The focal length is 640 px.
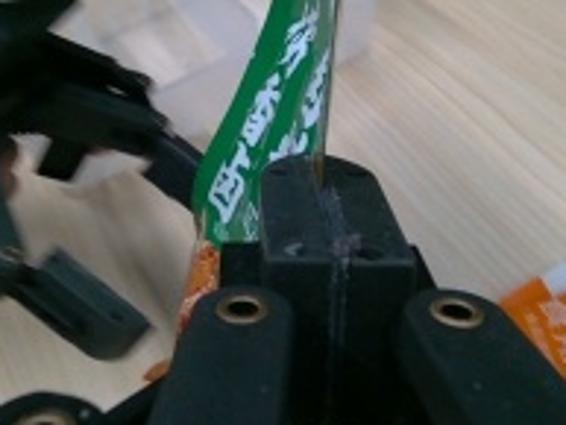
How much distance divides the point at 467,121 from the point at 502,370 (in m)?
0.315

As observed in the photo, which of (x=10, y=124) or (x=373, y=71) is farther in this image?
(x=373, y=71)

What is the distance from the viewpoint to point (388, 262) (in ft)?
0.254

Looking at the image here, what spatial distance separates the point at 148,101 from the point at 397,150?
149 mm

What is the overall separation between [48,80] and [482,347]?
202mm

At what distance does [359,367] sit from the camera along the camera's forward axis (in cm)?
8.1

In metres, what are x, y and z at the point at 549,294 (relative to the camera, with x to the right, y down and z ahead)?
(0.112, 0.034, 0.279)

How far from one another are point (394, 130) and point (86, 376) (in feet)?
0.674

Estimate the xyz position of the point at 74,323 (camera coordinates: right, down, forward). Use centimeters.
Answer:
(-6.4, 3.4, 19.4)

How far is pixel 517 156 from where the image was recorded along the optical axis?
0.342 meters

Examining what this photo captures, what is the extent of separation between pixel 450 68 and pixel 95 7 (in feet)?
0.769

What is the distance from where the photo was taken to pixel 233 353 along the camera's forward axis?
6.4 cm

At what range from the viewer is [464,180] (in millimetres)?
336

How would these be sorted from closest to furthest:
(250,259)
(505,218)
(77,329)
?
(250,259)
(77,329)
(505,218)

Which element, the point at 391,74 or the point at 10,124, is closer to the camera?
the point at 10,124

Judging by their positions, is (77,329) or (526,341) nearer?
(526,341)

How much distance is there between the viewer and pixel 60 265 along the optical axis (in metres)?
0.191

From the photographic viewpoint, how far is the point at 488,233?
316 millimetres

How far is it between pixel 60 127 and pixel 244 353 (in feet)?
0.636

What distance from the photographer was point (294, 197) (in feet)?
0.311

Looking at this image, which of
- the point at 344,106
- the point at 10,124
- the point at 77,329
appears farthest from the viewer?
the point at 344,106

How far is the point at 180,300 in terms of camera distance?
12.09 inches

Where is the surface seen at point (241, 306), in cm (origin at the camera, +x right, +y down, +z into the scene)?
(-0.5, 1.1, 7.3)
